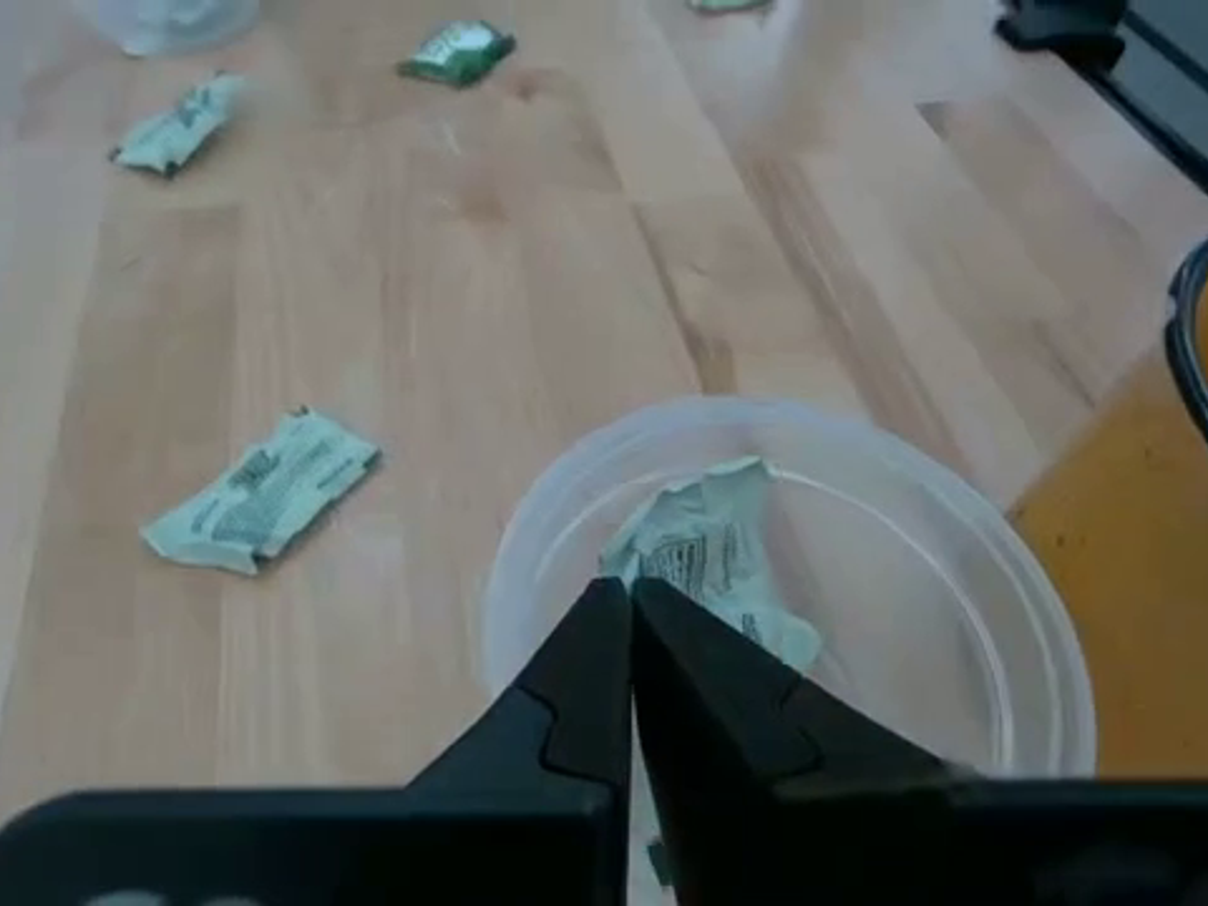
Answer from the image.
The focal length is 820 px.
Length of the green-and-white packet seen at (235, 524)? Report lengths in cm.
5.4
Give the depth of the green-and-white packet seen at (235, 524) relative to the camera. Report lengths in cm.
21.0
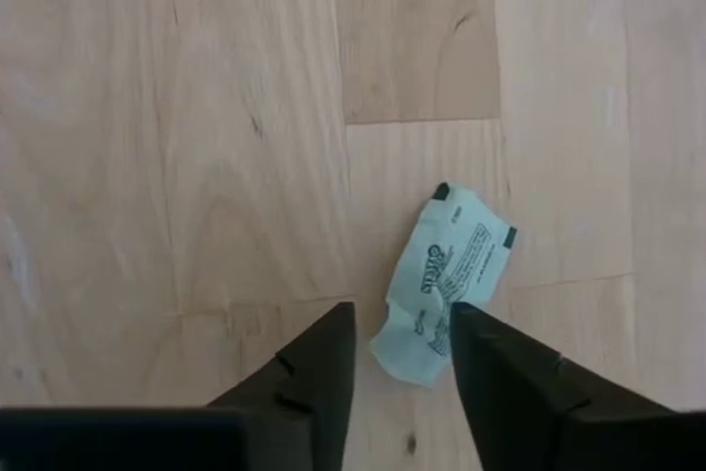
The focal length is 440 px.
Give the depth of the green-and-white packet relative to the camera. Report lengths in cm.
12.8
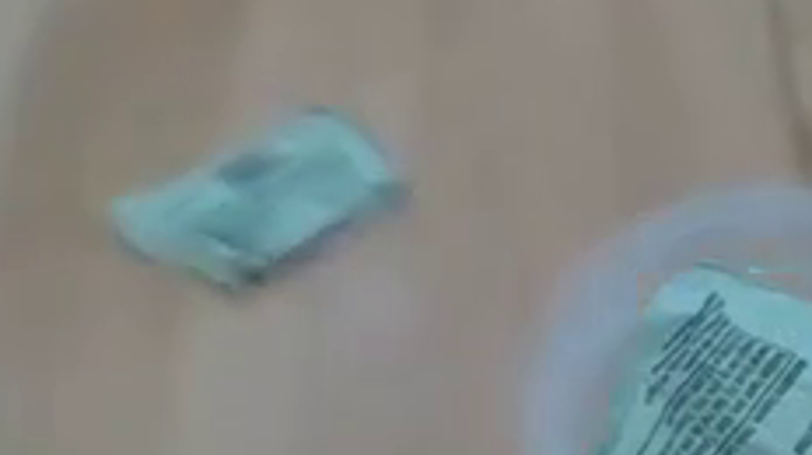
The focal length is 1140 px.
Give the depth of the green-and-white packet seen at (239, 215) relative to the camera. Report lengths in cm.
24.3
